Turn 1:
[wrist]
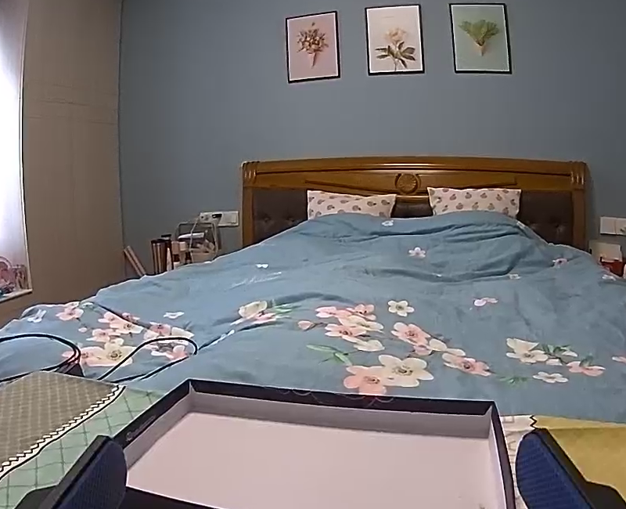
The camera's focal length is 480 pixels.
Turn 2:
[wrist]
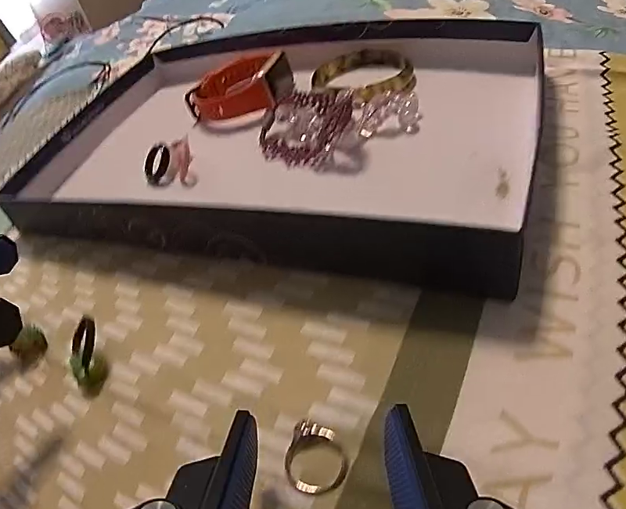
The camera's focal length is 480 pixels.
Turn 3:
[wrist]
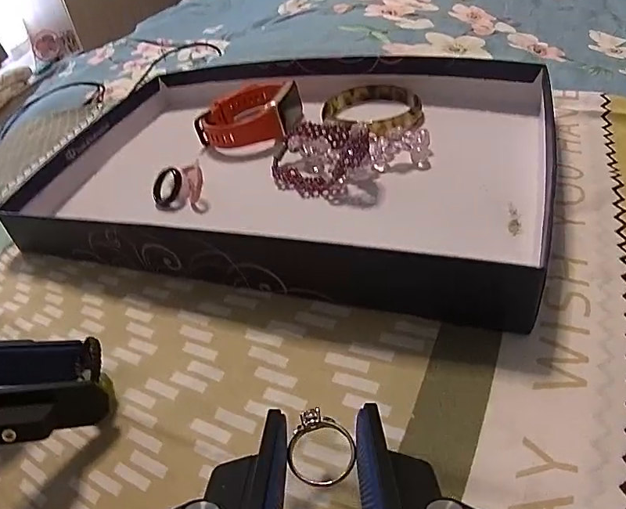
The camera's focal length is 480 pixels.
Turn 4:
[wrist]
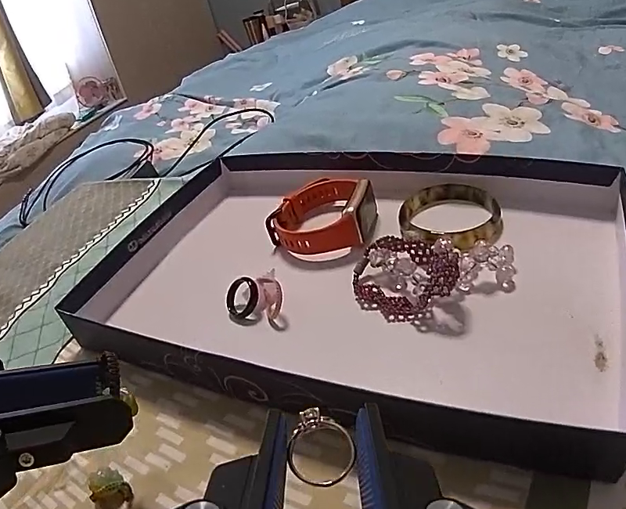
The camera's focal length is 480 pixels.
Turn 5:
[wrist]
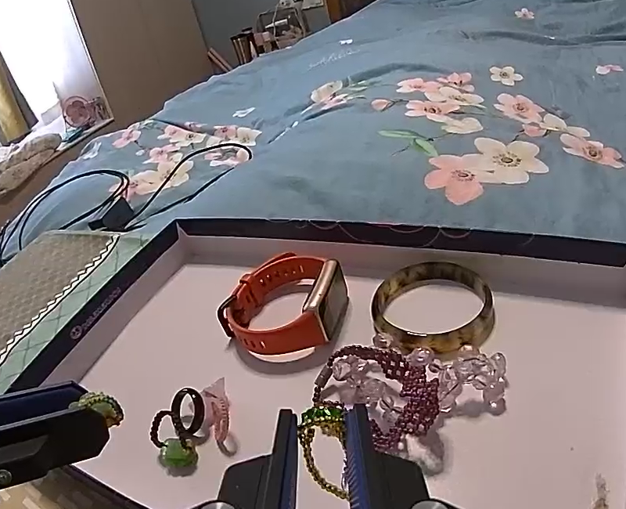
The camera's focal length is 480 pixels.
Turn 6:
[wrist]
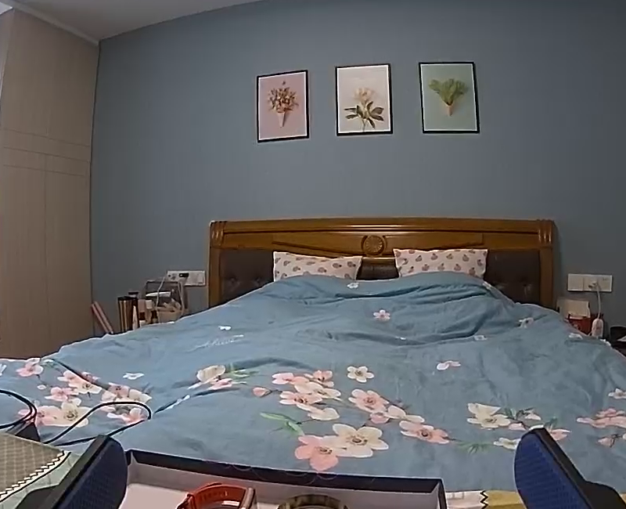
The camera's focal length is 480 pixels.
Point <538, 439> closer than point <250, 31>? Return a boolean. True
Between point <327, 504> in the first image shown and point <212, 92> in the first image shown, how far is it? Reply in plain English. The Euclidean distance from point <212, 92> in the first image shown to point <327, 504> in the first image shown measures 2.75 meters.
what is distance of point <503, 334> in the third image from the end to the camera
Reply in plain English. From where the picture was taken, point <503, 334> in the third image from the end is about 0.20 meters away.
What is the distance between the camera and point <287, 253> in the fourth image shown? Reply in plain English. Relative to the camera, point <287, 253> in the fourth image shown sits at a depth of 0.30 meters.
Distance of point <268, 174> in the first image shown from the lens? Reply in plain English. Relative to the camera, point <268, 174> in the first image shown sits at a depth of 2.61 meters.
